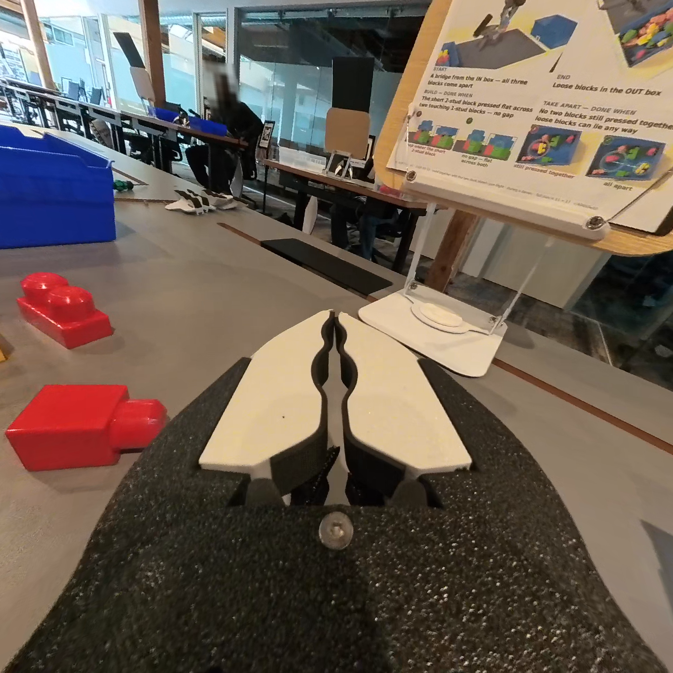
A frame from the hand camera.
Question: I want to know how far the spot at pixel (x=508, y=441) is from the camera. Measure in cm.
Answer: 6.8 cm

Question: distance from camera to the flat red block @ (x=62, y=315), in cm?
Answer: 21.1 cm

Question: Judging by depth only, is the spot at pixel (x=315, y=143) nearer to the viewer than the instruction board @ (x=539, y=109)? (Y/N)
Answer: N

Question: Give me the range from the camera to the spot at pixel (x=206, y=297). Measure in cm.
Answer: 32.8 cm

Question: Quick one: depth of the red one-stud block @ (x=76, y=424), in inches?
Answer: 5.4 in

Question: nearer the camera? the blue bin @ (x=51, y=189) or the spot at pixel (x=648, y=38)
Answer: the spot at pixel (x=648, y=38)

